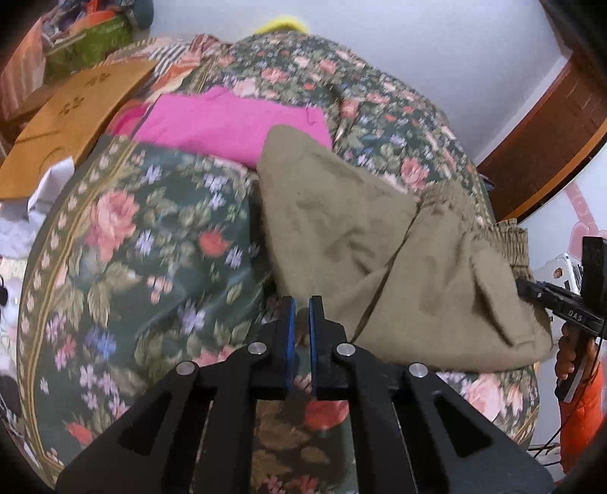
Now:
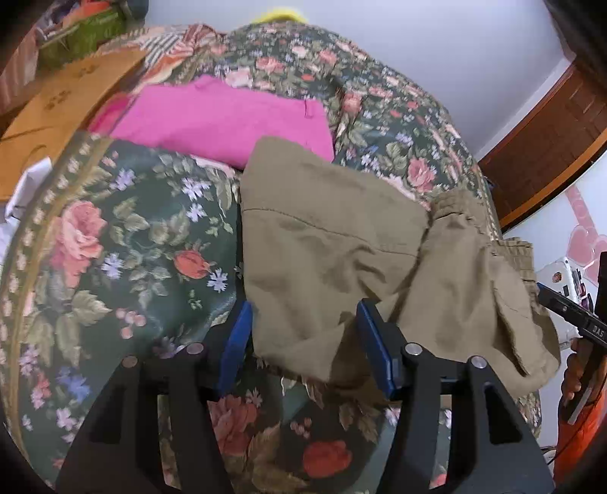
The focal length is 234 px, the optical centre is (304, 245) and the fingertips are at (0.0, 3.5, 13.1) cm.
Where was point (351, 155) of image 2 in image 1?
[348, 156]
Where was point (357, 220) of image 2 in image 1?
[355, 207]
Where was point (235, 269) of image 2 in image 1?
[249, 248]
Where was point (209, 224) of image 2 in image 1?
[227, 212]
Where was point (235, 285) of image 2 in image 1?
[249, 261]
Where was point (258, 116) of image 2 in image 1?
[265, 123]
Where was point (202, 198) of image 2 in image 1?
[221, 191]
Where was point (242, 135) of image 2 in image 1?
[251, 140]
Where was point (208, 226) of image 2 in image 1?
[226, 213]
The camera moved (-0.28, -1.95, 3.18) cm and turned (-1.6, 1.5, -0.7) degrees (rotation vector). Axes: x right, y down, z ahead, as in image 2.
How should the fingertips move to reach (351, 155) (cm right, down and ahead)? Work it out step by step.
Match in image 1: (348, 156)
Lens distortion: small
Corrected for the turn = (348, 156) rotated by (1.6, -1.5, 0.7) degrees = (343, 149)
Parallax in x = 343 − 351 = -8 px, too small to triangulate
Estimated depth ≈ 26.5 cm
Right of the camera ≈ 5.7 cm
Down from the camera ≈ -10.8 cm
Offset = (right, down, depth) − fingertips = (5.7, -10.8, 26.5) − (0.0, 3.5, 13.1) = (5.7, -14.3, 13.4) cm
Is that point where the fingertips would close? no
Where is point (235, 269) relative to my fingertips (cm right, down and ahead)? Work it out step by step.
Match in image 1: (249, 248)
Lens distortion: small
Corrected for the turn = (249, 248) rotated by (1.6, -1.5, 0.7) degrees = (242, 241)
Parallax in y = 241 − 269 = -28 px
Pixels from centre = 241 − 245 = -4 px
Depth = (focal length × move down − pixels from centre × move ahead) / parallax = (234 × (-1.95) − (-4) × 3.18) / (-28) = (-456.3 − (-12.72)) / (-28) = -443.58 / (-28) = 15.8 cm
Right of the camera ≈ -4.8 cm
Down from the camera ≈ 1.7 cm
Offset = (right, down, depth) − fingertips = (-4.8, 1.7, 15.8) − (0.0, 3.5, 13.1) = (-4.8, -1.8, 2.7) cm
Is that point where the fingertips would close? no
